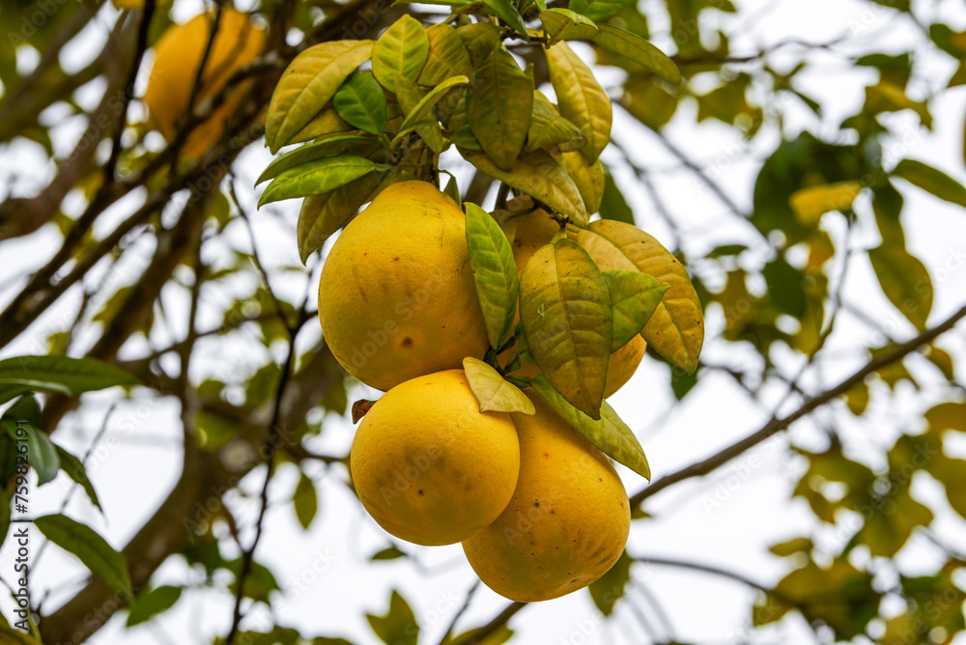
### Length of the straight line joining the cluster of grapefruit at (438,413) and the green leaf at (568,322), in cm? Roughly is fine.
9 centimeters

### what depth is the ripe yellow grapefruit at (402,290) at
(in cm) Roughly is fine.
70 centimeters

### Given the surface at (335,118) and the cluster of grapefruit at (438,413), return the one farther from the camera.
the surface at (335,118)

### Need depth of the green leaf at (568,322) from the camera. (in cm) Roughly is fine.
69 centimeters

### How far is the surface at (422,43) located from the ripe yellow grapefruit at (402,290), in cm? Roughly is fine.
18 centimeters

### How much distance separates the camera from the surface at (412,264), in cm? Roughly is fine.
71 centimeters

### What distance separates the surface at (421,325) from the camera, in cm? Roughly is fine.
71 centimeters

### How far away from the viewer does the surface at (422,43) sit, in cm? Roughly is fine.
78 centimeters

